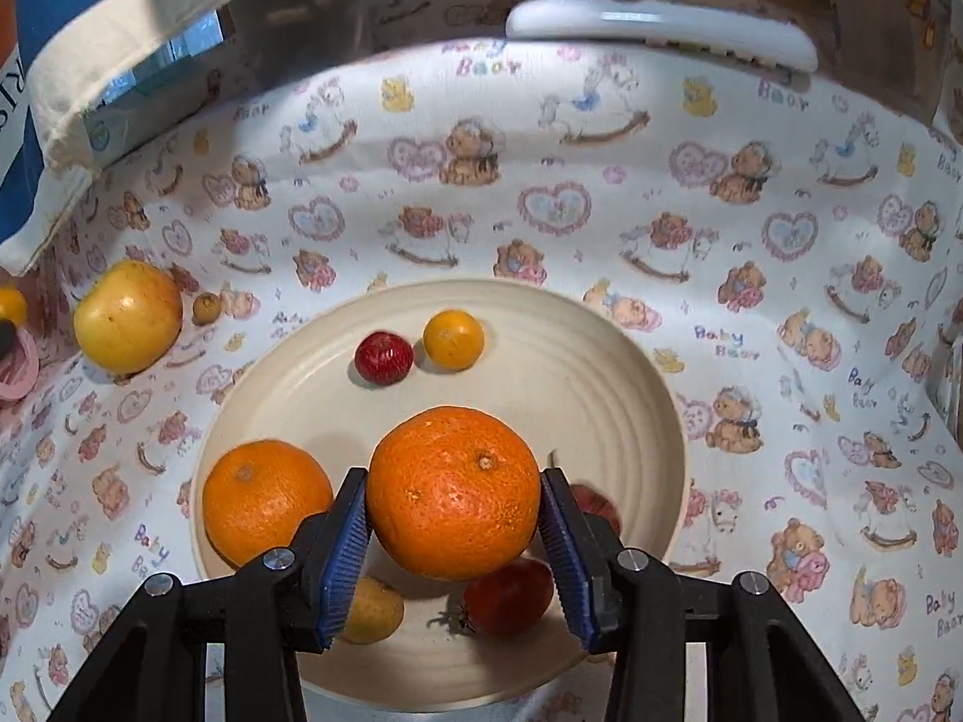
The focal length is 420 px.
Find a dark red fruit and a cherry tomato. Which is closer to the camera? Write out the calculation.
Dark red fruit: pixel (385, 356), depth ≈ 19.2 cm
Cherry tomato: pixel (507, 601), depth ≈ 10.6 cm
Depths: 10.6 < 19.2
Closer: cherry tomato
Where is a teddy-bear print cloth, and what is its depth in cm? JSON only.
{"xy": [801, 253], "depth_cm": 16.5}
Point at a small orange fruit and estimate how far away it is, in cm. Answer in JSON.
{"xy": [262, 486], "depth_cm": 12.3}
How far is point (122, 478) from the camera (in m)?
0.186
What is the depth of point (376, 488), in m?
0.103
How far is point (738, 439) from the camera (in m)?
0.153
